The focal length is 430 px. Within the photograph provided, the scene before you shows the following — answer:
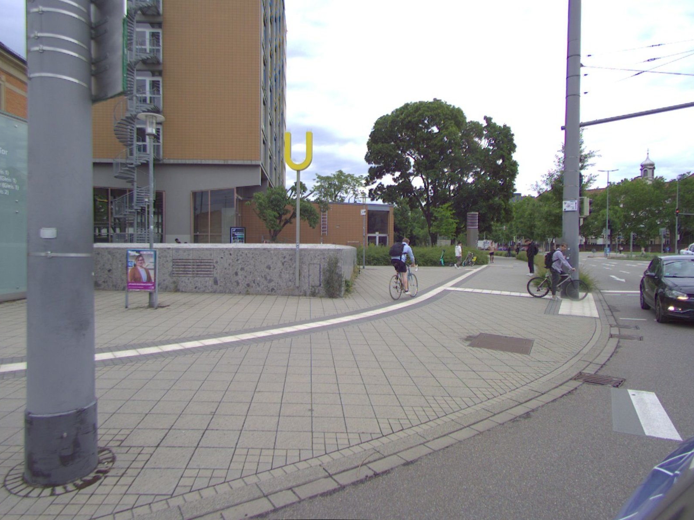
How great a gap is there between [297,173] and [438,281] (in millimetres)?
8138

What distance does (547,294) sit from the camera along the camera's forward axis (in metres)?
14.2

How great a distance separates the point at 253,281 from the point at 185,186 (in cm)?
2424

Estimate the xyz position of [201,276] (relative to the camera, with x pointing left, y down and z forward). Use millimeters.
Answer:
(4191, 462, 12123)

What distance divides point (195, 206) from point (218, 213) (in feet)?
13.2

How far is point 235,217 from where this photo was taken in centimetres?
3699

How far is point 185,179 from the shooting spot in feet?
109

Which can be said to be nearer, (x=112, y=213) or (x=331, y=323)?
(x=331, y=323)

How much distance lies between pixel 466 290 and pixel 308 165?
263 inches

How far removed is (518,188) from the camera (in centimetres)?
5329

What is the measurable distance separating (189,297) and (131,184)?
25.1 m

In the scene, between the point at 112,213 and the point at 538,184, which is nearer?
the point at 538,184

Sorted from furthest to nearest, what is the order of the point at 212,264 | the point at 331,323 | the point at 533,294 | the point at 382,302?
1. the point at 533,294
2. the point at 212,264
3. the point at 382,302
4. the point at 331,323

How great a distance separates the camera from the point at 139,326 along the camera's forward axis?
7.14 metres

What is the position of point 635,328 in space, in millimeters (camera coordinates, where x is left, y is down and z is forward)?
(-5865, 1352, 9168)

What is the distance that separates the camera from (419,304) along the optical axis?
10992 millimetres

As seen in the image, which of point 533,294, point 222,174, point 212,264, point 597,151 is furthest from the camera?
point 222,174

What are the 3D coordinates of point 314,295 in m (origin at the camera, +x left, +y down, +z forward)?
(0.92, 0.96, 11.93)

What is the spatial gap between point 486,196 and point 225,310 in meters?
53.1

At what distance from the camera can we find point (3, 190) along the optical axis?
9.33 m

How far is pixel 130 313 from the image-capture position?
27.5 feet

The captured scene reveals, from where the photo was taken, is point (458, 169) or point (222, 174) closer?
point (222, 174)

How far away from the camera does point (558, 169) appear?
21512 millimetres
